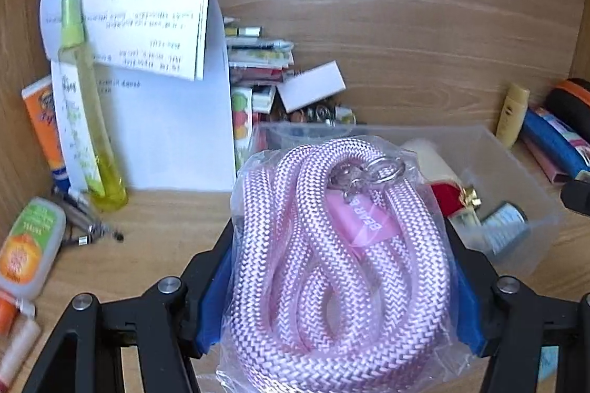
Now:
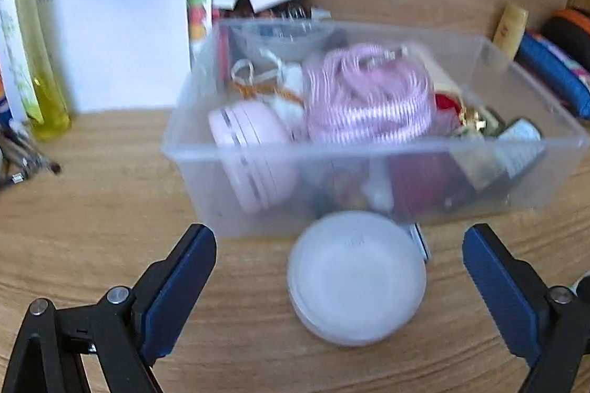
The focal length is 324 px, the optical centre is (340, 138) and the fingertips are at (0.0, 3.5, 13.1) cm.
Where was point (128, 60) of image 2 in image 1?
[181, 151]
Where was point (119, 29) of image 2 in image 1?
[174, 126]
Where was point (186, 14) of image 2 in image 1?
[231, 118]
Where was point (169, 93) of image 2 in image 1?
[217, 181]
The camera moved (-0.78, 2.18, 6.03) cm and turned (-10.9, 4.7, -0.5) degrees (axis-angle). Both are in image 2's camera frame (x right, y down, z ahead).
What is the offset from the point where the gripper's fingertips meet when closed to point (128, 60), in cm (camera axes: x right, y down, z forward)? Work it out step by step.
In image 1: (181, 151)
Lens distortion: too large to triangulate
Estimated depth ~ 22.7 cm
Right of the camera ~ -18.1 cm
Down from the camera ~ -6.7 cm
From the fingertips = (right, down, depth) - fingertips = (-18.1, -6.7, 22.7) - (0.0, 3.5, 13.1) = (-18.1, -10.2, 9.6) cm
Is that point where the fingertips would close? no
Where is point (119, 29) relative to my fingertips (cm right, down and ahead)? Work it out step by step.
In image 1: (174, 126)
Lens distortion: too large to triangulate
Estimated depth ~ 20.9 cm
Right of the camera ~ -18.1 cm
Down from the camera ~ -8.9 cm
From the fingertips = (right, down, depth) - fingertips = (-18.1, -8.9, 20.9) - (0.0, 3.5, 13.1) = (-18.1, -12.4, 7.8) cm
Is that point where the fingertips would close? no
